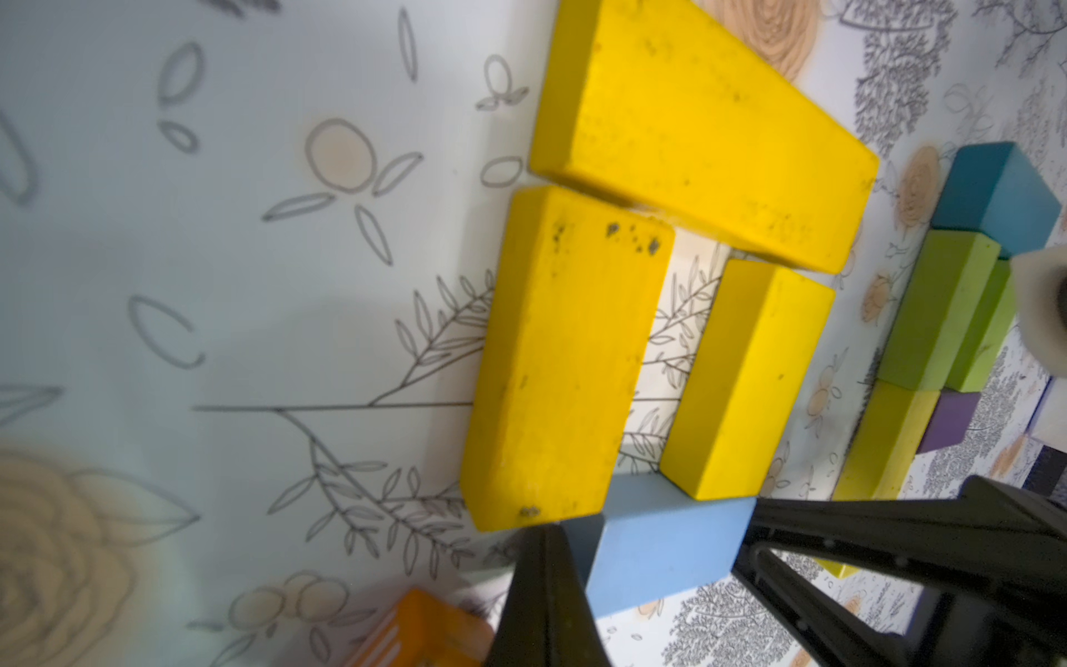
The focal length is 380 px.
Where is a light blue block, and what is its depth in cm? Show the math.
Pixel: (661, 543)
Opposite edges: (646, 474), (683, 591)
Size in pixels = √((683 − 646)² + (591 − 474)²) = 123 px
True size ≈ 3.4 cm
Distance = focal length × true size ÷ size in pixels = 380 × 3.4 ÷ 123 = 10.5 cm
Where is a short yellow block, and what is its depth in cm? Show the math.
Pixel: (772, 307)
Opposite edges: (706, 499), (784, 268)
Size in pixels = √((784 − 706)² + (499 − 268)²) = 244 px
True size ≈ 6.0 cm
Distance = focal length × true size ÷ size in pixels = 380 × 6.0 ÷ 244 = 9.3 cm
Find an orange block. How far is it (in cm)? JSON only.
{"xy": [428, 633], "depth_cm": 7.4}
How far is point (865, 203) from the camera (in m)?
0.098
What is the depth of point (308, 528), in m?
0.069
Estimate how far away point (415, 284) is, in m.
0.066
